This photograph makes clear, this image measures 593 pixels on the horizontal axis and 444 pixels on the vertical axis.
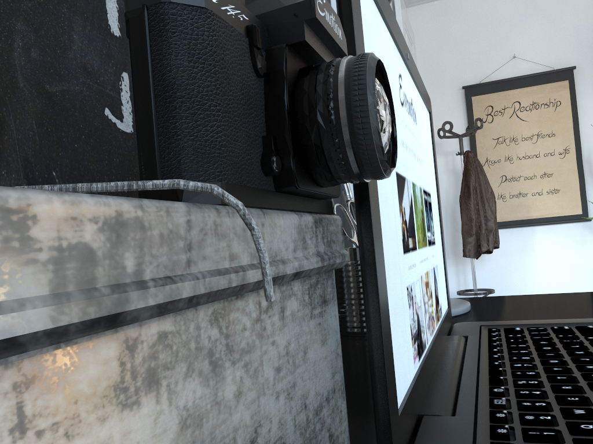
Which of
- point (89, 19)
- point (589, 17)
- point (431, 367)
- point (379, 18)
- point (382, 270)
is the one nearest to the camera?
point (382, 270)

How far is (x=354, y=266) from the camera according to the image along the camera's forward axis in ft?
2.43

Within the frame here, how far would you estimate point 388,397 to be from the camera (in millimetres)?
249

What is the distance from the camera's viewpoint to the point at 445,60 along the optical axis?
13.4ft

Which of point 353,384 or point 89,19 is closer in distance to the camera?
point 353,384

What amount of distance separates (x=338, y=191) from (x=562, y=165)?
4064 mm

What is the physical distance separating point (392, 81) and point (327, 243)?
206mm

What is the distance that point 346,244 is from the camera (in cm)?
169

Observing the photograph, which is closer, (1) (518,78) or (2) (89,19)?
(2) (89,19)

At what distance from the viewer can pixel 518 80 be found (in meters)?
3.87

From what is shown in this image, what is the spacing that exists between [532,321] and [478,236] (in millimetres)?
3044

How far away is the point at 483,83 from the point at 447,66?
32 cm

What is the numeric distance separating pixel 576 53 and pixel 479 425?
421 cm

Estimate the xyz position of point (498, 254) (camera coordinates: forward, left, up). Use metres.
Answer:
(3.96, -1.55, -0.18)

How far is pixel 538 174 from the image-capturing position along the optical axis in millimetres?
3826

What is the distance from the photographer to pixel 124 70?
604 mm

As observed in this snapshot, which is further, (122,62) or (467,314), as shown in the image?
(467,314)

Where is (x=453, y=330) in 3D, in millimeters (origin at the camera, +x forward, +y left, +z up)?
(610, -186, -118)

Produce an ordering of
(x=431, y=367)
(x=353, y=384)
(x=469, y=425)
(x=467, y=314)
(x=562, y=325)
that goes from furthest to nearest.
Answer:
(x=467, y=314) → (x=562, y=325) → (x=353, y=384) → (x=431, y=367) → (x=469, y=425)

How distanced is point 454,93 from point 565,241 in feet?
4.62

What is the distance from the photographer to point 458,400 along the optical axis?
36cm

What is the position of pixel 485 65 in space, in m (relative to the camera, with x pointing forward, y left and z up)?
(3.98, -1.47, 1.29)

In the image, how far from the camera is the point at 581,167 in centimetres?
373
